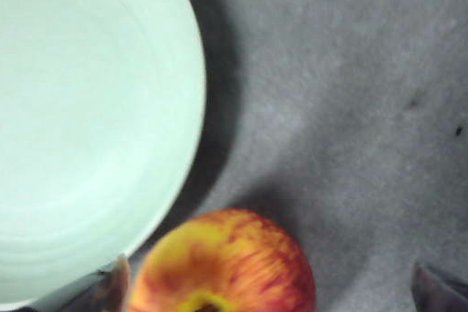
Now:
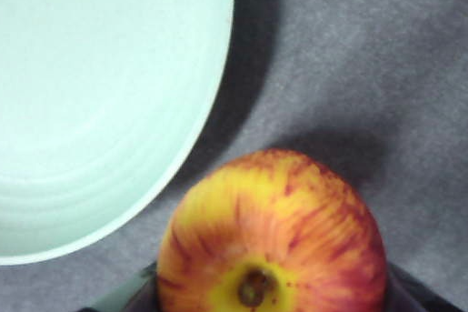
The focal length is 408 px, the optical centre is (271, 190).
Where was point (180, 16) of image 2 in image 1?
[162, 107]
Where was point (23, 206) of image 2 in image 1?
[19, 261]
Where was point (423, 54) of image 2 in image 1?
[348, 135]
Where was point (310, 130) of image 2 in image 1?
[265, 193]
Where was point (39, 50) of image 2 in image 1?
[44, 131]
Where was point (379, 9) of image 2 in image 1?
[314, 103]
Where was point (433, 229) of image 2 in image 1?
[365, 271]
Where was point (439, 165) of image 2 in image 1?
[366, 219]
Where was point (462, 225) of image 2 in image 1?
[387, 267]
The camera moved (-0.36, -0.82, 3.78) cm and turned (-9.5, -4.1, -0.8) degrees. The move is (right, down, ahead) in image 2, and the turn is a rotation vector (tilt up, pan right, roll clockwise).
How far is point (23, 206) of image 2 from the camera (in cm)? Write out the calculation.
Same point in image 1: (19, 261)
Lens distortion: small
Without the rotation = (19, 261) rotated by (9.5, 4.1, 0.8) degrees = (60, 188)
Parallax in x = 60 - 23 = 37 px
Pixels from centre = 60 - 271 = -211 px
Depth = (focal length * move right - pixels from centre * move ahead) / parallax = (408 * (-0.36) - (-211) * 3.78) / 37 = (-146.88 - (-797.58)) / 37 = 650.7 / 37 = 17.6 cm
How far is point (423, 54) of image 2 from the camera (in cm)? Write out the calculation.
Same point in image 1: (348, 135)
Lens distortion: small
Without the rotation = (348, 135) rotated by (9.5, 4.1, 0.8) degrees = (384, 64)
Parallax in x = 384 - 423 = -39 px
Pixels from centre = 384 - 271 = 113 px
Depth = (focal length * move right - pixels from centre * move ahead) / parallax = (408 * (-0.36) - 113 * 3.78) / (-39) = (-146.88 - 427.14) / (-39) = -574.02 / (-39) = 14.7 cm
